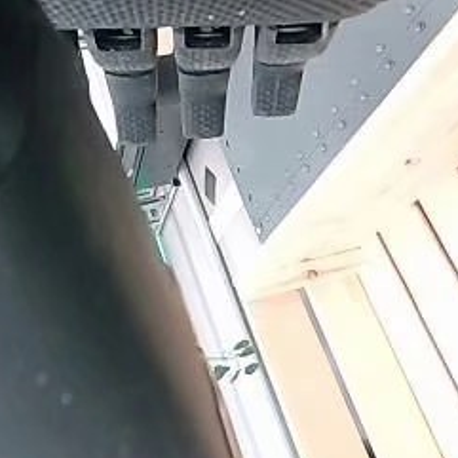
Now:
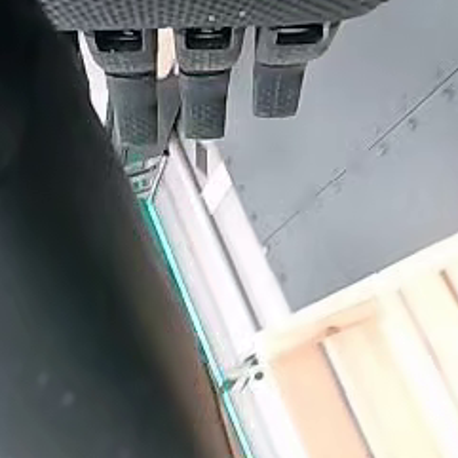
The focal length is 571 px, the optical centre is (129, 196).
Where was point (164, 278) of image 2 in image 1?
on the gripper
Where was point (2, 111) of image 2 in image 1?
on the gripper
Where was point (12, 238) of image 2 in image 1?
on the gripper
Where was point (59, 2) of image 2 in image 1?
on the gripper
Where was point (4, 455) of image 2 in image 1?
on the gripper
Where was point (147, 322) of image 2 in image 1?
on the gripper
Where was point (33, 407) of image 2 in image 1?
on the gripper
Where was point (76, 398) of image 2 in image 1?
on the gripper
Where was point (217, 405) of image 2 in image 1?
on the gripper
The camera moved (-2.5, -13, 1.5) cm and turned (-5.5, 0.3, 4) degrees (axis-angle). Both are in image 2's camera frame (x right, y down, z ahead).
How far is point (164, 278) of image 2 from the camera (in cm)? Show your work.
Same point in image 1: it moves with the camera, so can't triangulate
Depth by eye ≈ 7.8 cm
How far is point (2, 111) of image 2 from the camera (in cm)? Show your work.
Same point in image 1: it moves with the camera, so can't triangulate
Depth by eye ≈ 5.5 cm
